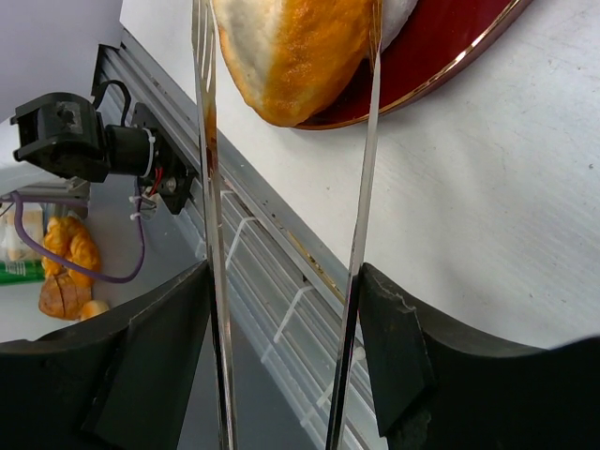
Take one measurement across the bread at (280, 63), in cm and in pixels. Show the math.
True span: about 8.2 cm
Edges: (226, 63), (359, 63)
Span in the image = 359 - 226 = 133 px
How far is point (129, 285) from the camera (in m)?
0.60
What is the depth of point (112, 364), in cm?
7.2
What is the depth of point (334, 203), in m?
0.28
